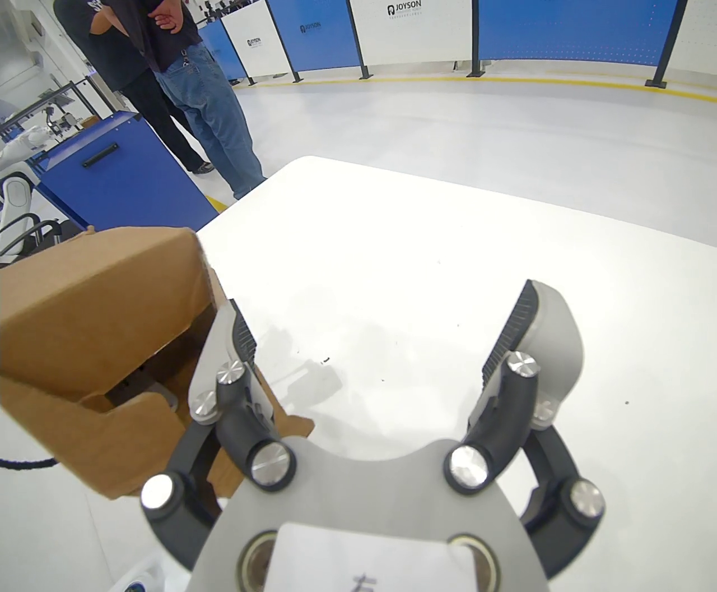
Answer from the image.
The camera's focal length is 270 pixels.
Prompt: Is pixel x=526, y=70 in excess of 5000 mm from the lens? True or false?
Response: False.

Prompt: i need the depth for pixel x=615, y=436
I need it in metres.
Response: Depth: 0.230 m.

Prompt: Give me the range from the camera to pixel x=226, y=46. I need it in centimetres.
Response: The camera is 400.3 cm from pixel x=226, y=46.

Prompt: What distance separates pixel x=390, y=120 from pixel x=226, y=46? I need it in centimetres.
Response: It comes to 365.5 cm.

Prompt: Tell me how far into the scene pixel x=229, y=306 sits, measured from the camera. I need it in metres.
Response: Depth: 0.111 m.

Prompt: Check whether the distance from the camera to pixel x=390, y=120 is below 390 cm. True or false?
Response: True.

